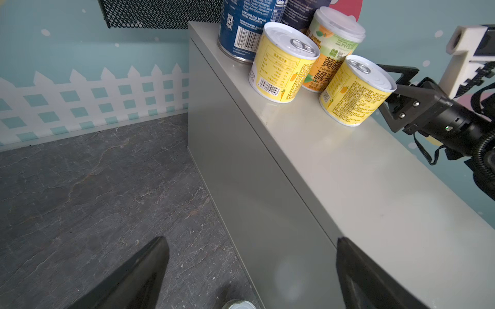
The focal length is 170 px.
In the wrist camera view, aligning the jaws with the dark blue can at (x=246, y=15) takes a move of 2 mm left and 131 mm up.
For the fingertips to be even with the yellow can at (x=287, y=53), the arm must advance 151 mm.
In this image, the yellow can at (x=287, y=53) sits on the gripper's right.
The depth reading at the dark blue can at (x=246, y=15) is 220 mm.
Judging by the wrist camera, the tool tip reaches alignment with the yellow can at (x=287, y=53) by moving up.
